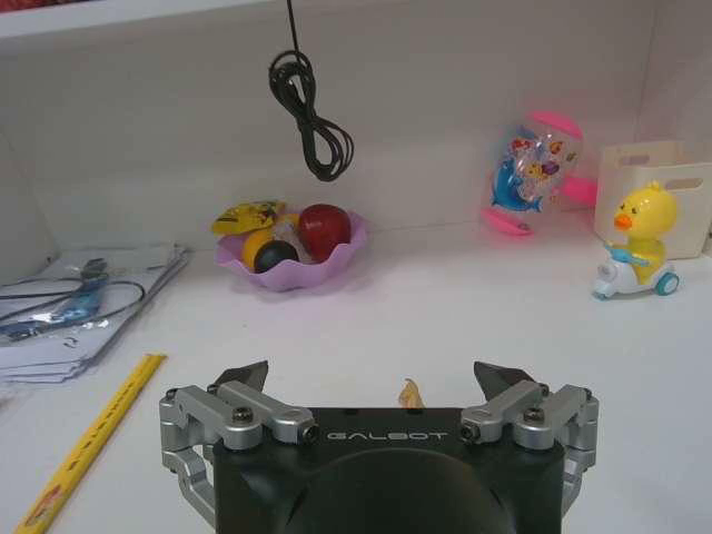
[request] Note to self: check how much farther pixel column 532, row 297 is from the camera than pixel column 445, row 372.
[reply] Depth difference is 0.095 metres.
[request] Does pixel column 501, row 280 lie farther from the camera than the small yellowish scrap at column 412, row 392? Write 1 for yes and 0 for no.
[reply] 1
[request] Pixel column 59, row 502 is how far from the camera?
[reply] Roughly 0.321 metres.
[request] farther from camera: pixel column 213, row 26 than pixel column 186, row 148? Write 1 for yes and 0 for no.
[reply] 0
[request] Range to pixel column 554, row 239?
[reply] Around 0.622 metres.
